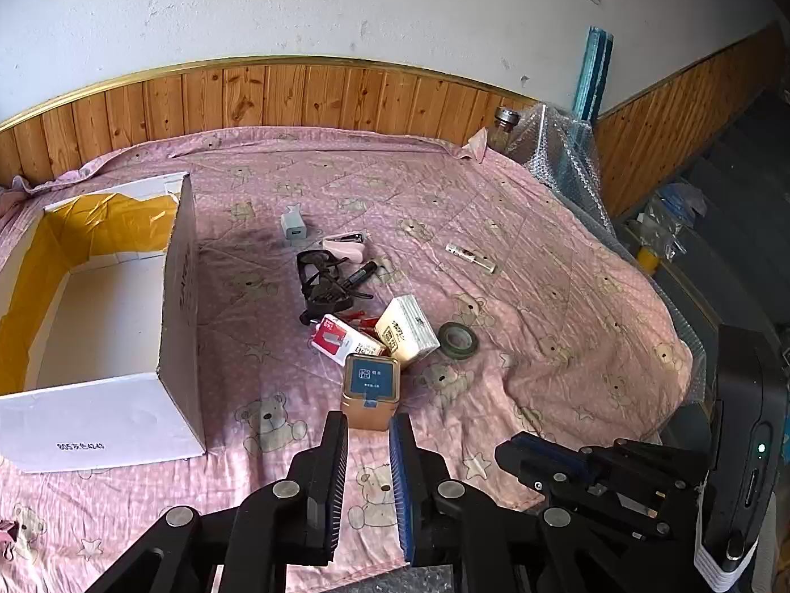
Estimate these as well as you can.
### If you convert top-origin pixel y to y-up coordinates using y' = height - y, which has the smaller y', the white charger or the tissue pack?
The tissue pack.

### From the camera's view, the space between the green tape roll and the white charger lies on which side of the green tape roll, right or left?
Left.

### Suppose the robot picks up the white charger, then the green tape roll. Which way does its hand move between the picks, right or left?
Right.

